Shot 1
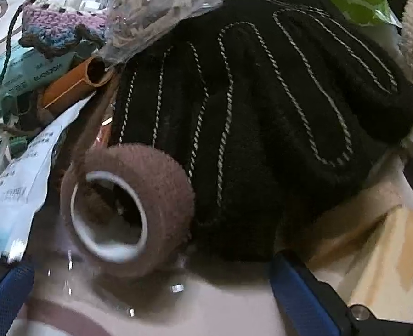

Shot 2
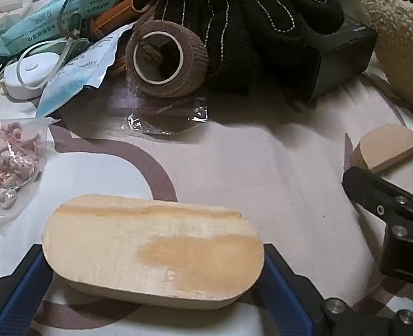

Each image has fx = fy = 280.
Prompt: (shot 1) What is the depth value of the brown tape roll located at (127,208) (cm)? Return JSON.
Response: {"result_cm": 9.8}

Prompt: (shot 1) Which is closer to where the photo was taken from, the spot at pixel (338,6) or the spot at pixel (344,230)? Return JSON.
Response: {"result": "spot at pixel (344,230)"}

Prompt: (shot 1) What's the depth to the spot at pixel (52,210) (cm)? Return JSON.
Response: {"result_cm": 13.1}

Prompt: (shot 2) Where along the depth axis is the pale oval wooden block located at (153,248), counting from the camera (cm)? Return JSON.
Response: {"result_cm": 9.9}

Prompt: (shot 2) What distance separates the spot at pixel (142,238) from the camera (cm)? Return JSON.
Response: {"result_cm": 10.1}

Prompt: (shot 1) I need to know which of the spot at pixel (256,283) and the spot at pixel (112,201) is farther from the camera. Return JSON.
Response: {"result": "spot at pixel (256,283)"}

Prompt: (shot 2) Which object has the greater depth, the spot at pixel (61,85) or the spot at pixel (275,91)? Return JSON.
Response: {"result": "spot at pixel (275,91)"}

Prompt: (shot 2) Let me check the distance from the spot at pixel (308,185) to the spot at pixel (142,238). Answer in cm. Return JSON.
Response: {"result_cm": 9.7}

